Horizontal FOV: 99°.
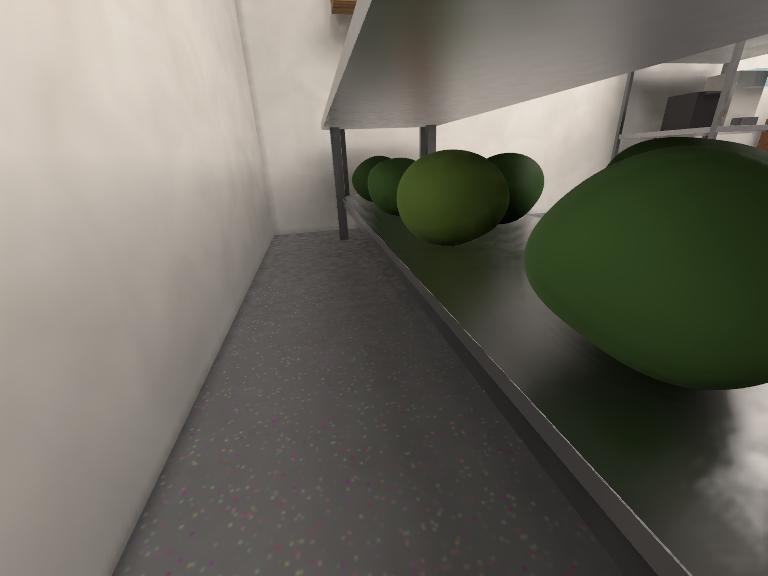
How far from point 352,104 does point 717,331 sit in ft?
4.959

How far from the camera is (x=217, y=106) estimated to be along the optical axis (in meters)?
1.555

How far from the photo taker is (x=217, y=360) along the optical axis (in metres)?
1.123

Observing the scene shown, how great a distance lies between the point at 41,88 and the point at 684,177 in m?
0.870

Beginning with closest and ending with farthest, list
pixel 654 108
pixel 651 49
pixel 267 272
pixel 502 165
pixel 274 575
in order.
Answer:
pixel 274 575, pixel 651 49, pixel 502 165, pixel 267 272, pixel 654 108

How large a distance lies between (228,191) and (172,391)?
107.5 cm

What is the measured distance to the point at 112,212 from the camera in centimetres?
65.5

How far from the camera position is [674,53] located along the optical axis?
0.871 meters

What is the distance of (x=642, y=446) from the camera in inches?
12.59

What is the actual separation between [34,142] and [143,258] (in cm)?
30.3

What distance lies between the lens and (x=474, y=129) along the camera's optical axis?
3057 millimetres

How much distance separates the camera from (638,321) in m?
0.313

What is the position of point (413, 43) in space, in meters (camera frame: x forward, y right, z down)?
(0.704, 0.064, -0.528)

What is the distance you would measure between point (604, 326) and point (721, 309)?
91mm

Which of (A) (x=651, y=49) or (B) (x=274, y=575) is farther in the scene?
(A) (x=651, y=49)

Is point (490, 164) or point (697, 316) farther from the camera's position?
point (490, 164)

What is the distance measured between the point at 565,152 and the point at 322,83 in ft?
8.079

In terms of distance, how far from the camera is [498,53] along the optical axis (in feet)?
2.631

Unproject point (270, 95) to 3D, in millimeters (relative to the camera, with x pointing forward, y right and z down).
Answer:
(2628, -915, -1552)

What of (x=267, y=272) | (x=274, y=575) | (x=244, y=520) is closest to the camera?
(x=274, y=575)

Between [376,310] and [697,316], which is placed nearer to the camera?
[697,316]

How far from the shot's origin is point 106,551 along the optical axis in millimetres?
534

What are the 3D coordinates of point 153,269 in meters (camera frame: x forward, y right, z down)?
(0.788, -0.557, -0.045)
